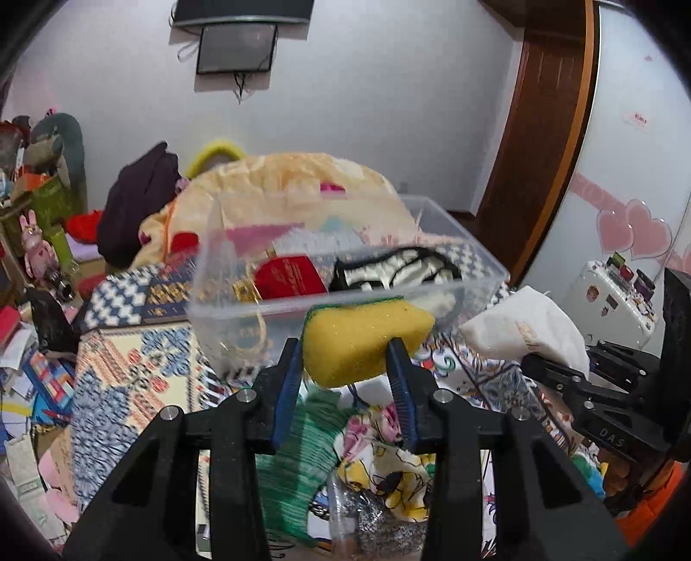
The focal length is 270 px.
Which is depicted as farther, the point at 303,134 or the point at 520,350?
the point at 303,134

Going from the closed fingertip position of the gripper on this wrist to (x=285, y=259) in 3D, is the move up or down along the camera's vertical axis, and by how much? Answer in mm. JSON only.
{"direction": "up", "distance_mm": 54}

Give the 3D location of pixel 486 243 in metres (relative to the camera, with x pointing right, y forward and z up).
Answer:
(1.264, 2.145, 0.322)

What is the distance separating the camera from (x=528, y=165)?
1.612m

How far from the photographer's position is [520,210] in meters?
1.778

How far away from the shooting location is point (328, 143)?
147.6 centimetres

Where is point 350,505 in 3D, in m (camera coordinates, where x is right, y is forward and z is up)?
(0.002, 0.112, -0.132)

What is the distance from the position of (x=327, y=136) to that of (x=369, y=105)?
1.109 feet

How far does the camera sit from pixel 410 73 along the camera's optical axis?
1306 mm

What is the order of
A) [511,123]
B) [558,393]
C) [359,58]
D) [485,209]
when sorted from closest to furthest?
[558,393], [359,58], [511,123], [485,209]

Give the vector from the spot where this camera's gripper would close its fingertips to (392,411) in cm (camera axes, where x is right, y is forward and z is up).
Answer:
(3.0, 2.6, -5.2)

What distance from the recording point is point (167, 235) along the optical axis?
1.700 ft

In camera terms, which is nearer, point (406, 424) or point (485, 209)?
point (406, 424)

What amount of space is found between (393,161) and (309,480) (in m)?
1.887

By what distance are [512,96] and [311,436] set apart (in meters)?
2.635

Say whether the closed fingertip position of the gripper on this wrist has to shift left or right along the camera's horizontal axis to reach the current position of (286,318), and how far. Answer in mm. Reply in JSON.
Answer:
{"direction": "left", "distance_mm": 36}

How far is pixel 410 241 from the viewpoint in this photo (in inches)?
13.95

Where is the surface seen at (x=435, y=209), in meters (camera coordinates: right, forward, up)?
(0.108, 0.301, 0.083)

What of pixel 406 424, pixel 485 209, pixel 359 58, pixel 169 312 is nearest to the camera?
pixel 406 424

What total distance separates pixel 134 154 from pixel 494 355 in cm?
171.8

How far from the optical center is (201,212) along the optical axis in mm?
595

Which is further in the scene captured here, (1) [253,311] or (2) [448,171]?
(2) [448,171]

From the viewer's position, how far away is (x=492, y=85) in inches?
58.98

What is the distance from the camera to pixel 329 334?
108 millimetres

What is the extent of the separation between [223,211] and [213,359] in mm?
155

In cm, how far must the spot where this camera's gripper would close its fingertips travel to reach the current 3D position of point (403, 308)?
3.6

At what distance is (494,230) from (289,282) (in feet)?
7.679
